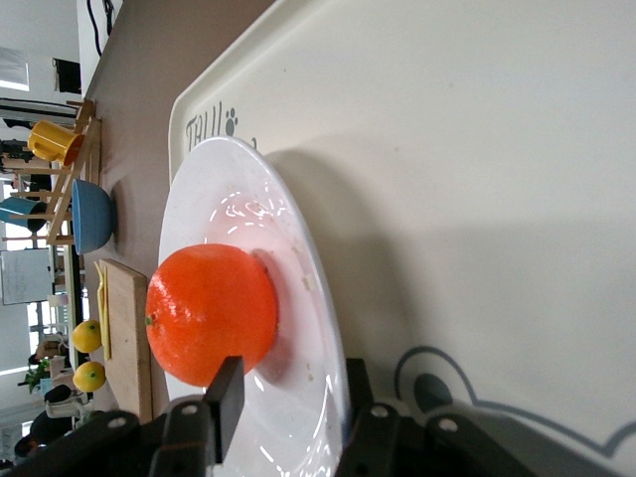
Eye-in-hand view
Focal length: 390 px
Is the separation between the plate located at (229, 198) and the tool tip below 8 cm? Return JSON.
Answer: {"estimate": false}
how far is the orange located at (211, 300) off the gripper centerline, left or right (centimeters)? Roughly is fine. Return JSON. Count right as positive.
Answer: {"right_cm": -4}
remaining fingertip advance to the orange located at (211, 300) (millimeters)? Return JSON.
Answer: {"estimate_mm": 21}
